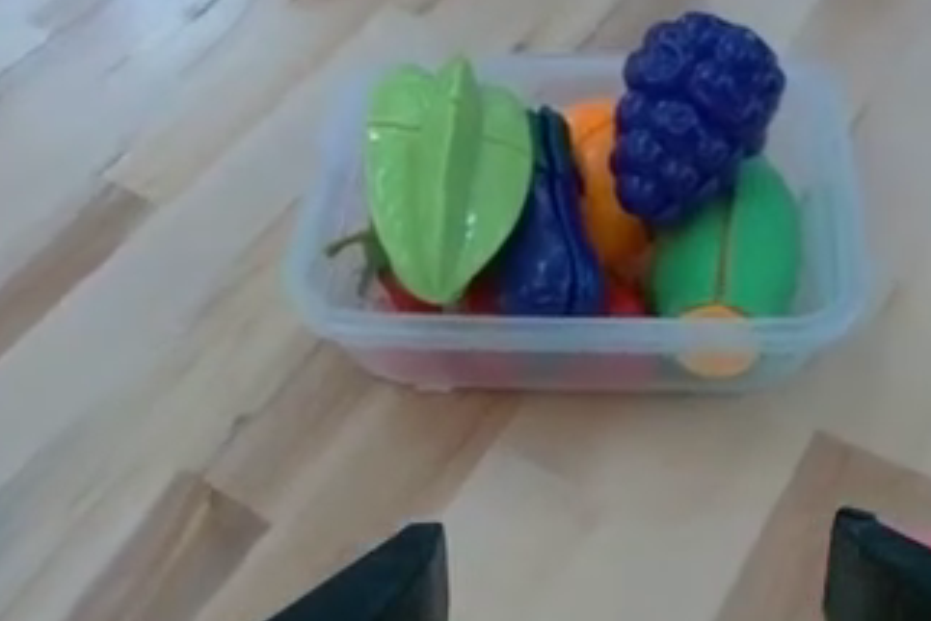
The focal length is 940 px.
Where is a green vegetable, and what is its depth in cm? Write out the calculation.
Pixel: (449, 125)
Edge pixels: (368, 180), (530, 180)
Span in the image = 530 - 368 = 162 px
Real span ≈ 4.6 cm
Distance from the camera = focal length · real span / span in the image = 940 · 4.6 / 162 = 26.7 cm
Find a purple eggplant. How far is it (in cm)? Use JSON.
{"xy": [550, 281], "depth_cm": 26.9}
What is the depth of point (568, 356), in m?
0.287
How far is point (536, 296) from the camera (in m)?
0.270
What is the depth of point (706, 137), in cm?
27.2
